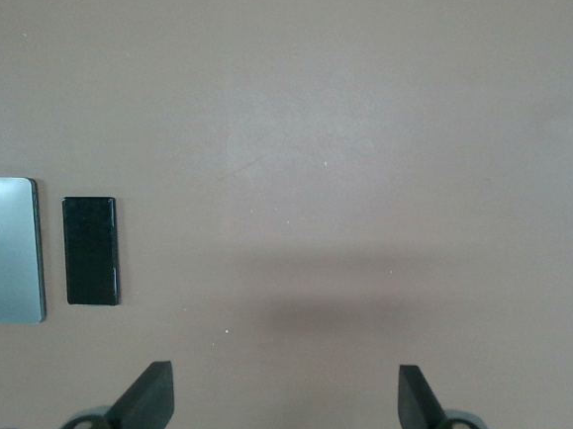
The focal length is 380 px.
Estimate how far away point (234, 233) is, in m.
0.548
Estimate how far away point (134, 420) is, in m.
0.117
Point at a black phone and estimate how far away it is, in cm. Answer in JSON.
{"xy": [89, 217], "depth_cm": 53.8}
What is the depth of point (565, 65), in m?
0.520
